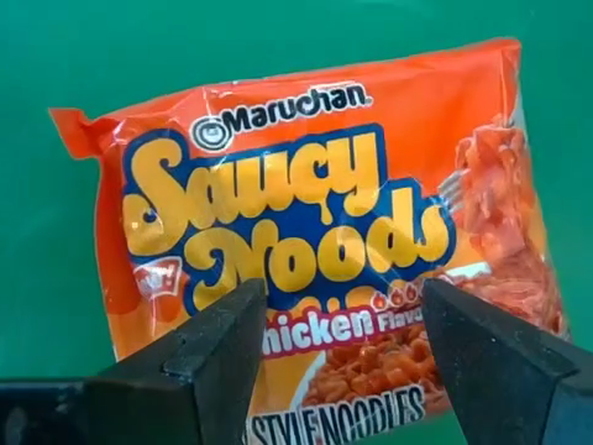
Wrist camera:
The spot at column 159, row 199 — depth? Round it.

About 11 cm from the camera.

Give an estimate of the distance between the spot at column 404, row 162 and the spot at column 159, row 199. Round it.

Close to 7 cm.

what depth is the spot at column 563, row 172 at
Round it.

Roughly 15 cm from the viewpoint.

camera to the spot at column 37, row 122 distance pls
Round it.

Depth: 13 cm.

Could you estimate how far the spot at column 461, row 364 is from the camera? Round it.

Maybe 8 cm.

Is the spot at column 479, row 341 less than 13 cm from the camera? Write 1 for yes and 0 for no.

1

